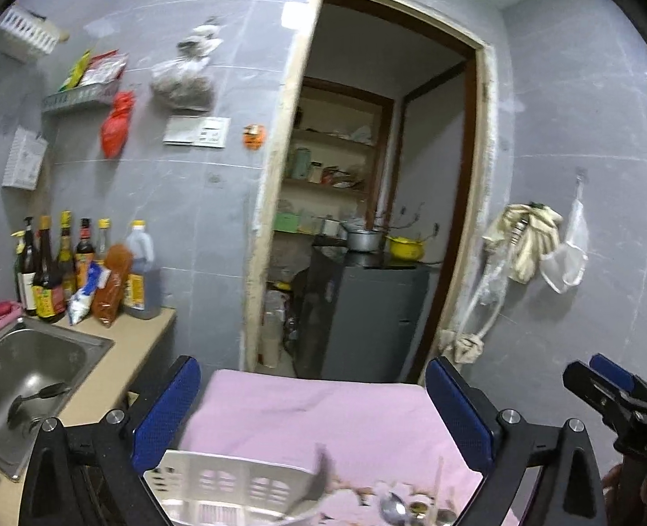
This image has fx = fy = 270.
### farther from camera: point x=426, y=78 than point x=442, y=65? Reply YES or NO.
YES

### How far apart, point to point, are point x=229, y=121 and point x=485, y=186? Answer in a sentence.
The vector from point x=229, y=121 to point x=485, y=186 has a length of 0.87 meters.

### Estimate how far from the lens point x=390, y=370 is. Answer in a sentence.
The estimated depth of point x=390, y=370 from the camera is 1.40 meters.

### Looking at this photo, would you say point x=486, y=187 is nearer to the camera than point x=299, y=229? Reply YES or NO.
YES

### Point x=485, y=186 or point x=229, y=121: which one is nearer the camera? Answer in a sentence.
Of point x=229, y=121 and point x=485, y=186, the one nearer the lens is point x=229, y=121.

